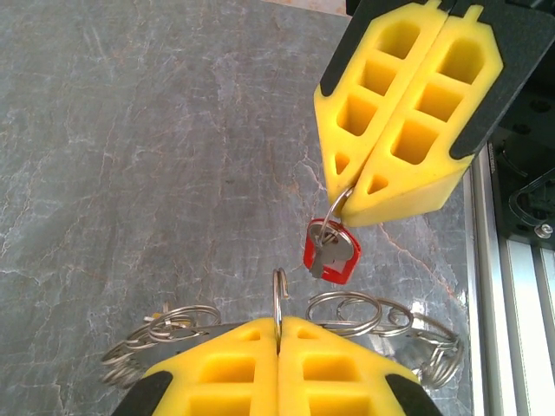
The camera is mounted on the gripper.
does the point at (148, 273) sit further than 53 cm away from the lens
Answer in JSON.
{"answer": false}

does the point at (422, 322) sit further than 50 cm away from the lens
Answer in JSON.
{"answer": false}

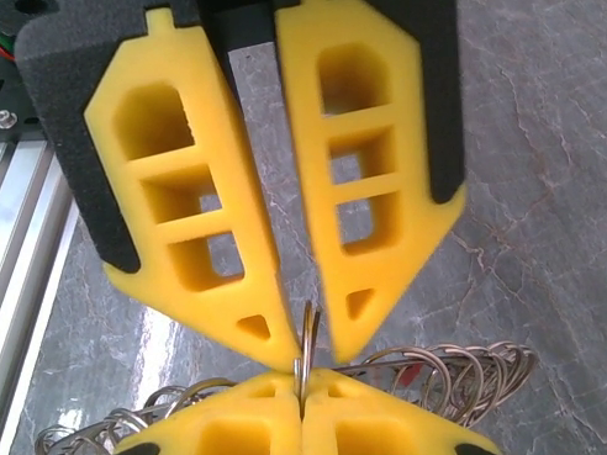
does the point at (47, 387) sit further than 20 cm away from the lens
Answer in JSON.
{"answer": true}

does the point at (89, 377) sit further than 50 cm away from the lens
Answer in JSON.
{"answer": false}

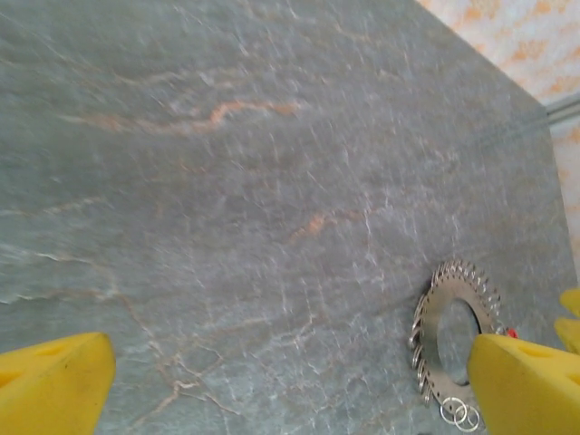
does the point at (503, 389) sit further than 15 cm away from the lens
Answer in JSON.
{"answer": false}

does the point at (356, 105) sit further than 20 cm away from the lens
Answer in JSON.
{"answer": true}

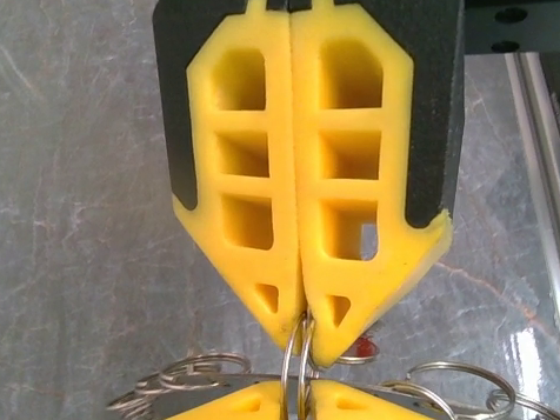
does the point at (21, 219) sit further than 62 cm away from the lens
Answer in JSON.
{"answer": false}

does the point at (386, 180) sit further than 4 cm away from the lens
Answer in JSON.
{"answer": true}

